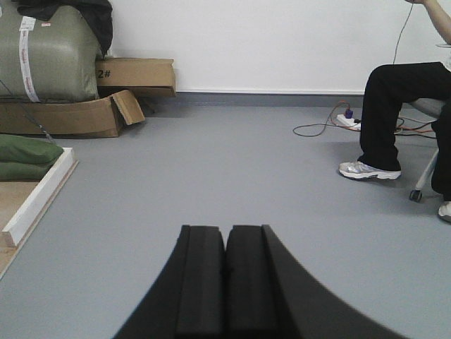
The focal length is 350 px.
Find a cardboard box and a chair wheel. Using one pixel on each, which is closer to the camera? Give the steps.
Cardboard box: pixel (146, 77), depth ≈ 230.7 cm
Chair wheel: pixel (416, 195), depth ≈ 169.1 cm
Depths: 169.1 < 230.7
Answer: chair wheel
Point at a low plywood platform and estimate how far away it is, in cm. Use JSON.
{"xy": [25, 200], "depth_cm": 148.1}
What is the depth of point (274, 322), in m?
0.09
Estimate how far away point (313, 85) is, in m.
2.65
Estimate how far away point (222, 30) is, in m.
2.43
